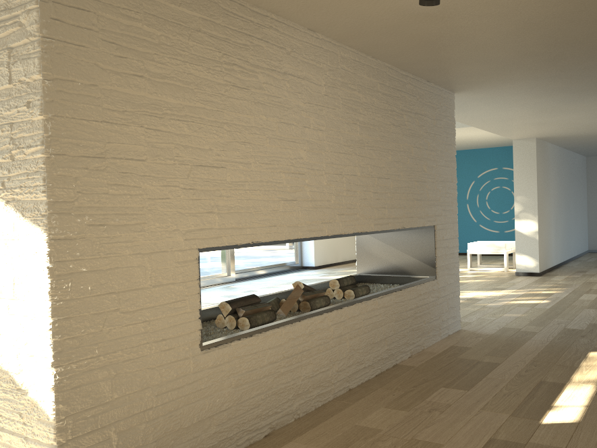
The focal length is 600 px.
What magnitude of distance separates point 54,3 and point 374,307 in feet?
8.08

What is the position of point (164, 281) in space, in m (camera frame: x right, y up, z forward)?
(-0.50, -0.21, 2.23)

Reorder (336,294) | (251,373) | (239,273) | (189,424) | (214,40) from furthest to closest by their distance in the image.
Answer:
(239,273) → (336,294) → (251,373) → (214,40) → (189,424)

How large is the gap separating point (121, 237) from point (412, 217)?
252cm

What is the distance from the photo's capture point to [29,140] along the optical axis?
1.87 m

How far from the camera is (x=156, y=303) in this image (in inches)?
86.4

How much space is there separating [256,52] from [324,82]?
59 centimetres

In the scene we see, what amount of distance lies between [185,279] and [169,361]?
309 millimetres

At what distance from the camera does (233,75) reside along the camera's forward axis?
8.45 ft

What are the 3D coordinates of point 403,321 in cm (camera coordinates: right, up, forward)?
(70, -65, 399)

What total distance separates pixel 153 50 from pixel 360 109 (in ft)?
5.31

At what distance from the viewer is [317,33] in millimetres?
3145

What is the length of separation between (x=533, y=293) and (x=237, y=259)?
172 inches

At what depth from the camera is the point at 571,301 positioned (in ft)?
20.2

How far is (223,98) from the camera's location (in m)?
2.52

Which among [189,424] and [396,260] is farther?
[396,260]

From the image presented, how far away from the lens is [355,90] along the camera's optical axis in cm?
347

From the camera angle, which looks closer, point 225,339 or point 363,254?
point 225,339

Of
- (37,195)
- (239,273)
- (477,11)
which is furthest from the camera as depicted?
(239,273)

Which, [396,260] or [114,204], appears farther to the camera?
[396,260]

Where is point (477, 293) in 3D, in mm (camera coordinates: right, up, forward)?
(2093, -810, 6976)

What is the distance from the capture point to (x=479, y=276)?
28.1 ft

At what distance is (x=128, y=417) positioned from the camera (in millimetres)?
2079
